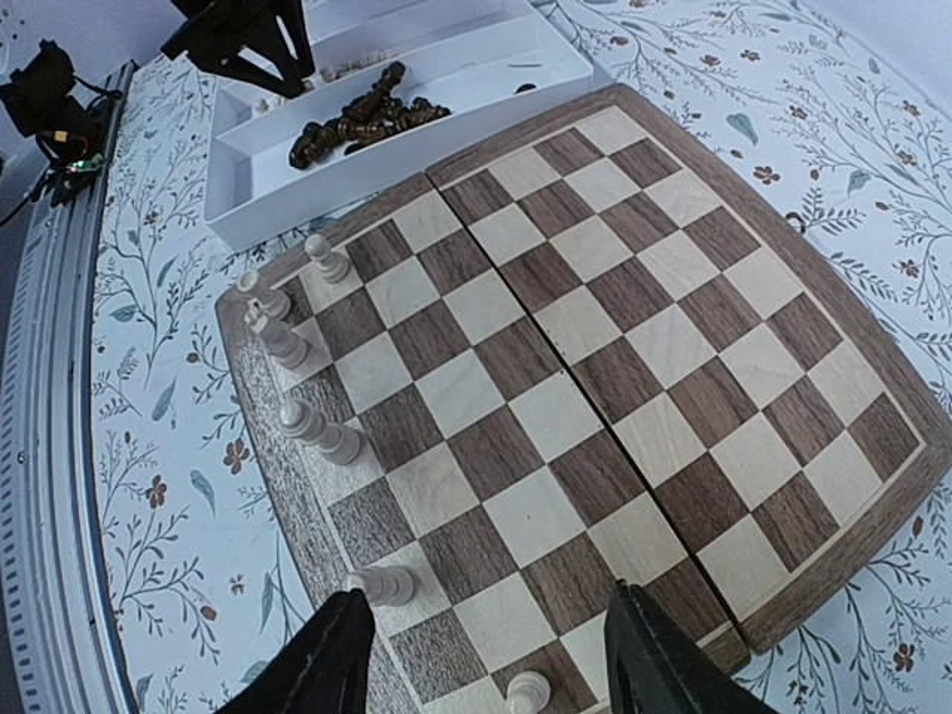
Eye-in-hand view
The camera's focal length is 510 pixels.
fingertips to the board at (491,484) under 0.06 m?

nope

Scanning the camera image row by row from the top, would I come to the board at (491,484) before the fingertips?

Yep.

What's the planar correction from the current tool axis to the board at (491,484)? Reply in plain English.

Shift 0.004 m right and 0.043 m down.

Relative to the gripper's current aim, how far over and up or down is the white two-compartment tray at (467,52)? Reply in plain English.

0.008 m left and 0.149 m up, roughly.

